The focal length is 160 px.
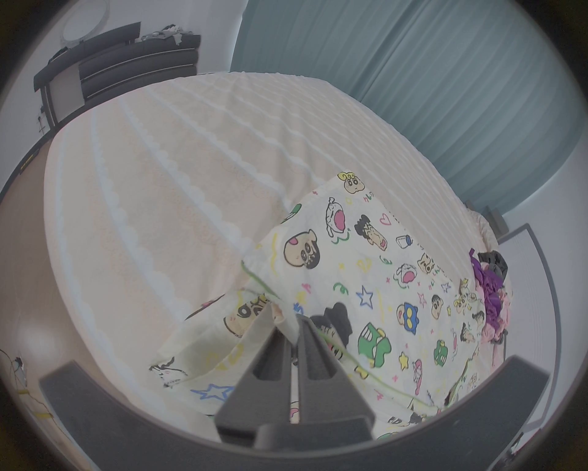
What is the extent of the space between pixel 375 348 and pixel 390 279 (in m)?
0.093

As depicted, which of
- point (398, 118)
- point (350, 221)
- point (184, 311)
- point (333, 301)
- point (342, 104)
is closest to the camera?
point (184, 311)

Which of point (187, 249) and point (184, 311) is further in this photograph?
point (187, 249)

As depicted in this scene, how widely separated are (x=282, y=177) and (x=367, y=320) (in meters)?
0.199

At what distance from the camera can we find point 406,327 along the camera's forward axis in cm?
16.4

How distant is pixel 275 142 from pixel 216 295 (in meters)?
0.238

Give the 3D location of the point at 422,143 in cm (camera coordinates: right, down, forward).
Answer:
(105.9, -75.1, 96.2)

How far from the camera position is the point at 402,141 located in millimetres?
687

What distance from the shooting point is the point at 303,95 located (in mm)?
450

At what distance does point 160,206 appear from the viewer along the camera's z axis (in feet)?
0.423

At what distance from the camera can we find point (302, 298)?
13.5 cm

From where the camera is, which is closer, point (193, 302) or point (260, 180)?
point (193, 302)

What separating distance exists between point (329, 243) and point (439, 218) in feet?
1.533

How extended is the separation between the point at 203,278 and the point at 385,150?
0.603 meters

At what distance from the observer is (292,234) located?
16.2 cm

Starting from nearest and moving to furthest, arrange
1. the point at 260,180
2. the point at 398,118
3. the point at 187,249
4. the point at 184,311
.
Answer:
the point at 184,311, the point at 187,249, the point at 260,180, the point at 398,118

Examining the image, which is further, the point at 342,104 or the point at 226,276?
the point at 342,104

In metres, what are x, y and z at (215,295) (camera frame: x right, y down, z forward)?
(-0.063, 0.048, 0.116)

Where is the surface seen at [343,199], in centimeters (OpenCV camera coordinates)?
(7.3, -5.2, 22.3)

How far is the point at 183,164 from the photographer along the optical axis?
0.160m

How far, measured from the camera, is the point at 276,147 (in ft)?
0.765

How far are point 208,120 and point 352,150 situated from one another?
30.7 centimetres

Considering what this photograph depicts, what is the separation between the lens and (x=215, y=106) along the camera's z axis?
9.59 inches
